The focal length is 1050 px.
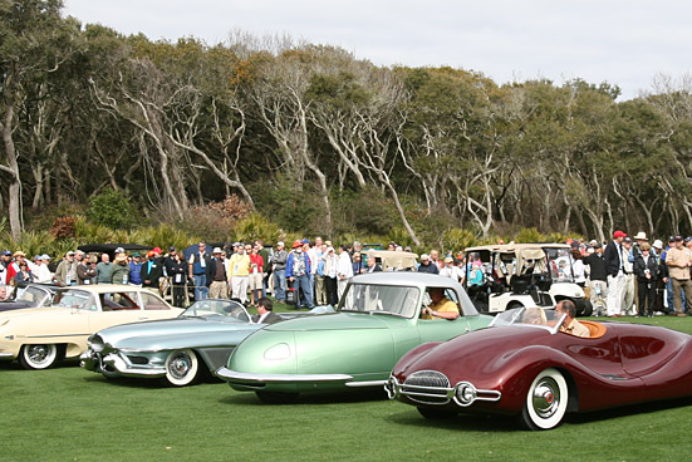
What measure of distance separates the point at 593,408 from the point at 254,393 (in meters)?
4.85

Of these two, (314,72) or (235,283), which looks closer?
(235,283)

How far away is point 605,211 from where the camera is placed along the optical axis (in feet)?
232

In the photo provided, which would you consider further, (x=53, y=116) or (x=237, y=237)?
(x=53, y=116)

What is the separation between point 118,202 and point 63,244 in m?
17.9

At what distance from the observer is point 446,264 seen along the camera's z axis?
88.3 feet

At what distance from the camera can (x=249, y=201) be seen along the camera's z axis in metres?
58.0

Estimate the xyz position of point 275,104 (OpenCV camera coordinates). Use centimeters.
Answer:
(-378, -683, 5694)

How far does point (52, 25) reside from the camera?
155ft

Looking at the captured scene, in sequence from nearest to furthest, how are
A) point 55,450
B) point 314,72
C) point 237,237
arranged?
point 55,450 → point 237,237 → point 314,72

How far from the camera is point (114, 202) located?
5434cm

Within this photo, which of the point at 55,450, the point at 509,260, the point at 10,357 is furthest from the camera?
the point at 509,260

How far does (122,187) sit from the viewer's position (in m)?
65.2

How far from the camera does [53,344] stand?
16884 mm

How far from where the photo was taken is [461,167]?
5766cm

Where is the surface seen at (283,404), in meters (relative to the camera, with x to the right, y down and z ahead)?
(-0.73, 2.04, 12.40)

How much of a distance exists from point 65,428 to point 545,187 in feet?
190

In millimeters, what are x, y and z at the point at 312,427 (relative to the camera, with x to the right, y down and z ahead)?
(-337, 1981, 10658)

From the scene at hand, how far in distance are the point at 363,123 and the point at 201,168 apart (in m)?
11.9

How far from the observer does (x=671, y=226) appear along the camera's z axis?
7347 cm

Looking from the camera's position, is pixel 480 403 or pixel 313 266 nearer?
pixel 480 403

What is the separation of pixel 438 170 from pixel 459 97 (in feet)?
14.3

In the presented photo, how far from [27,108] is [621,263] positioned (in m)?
38.5
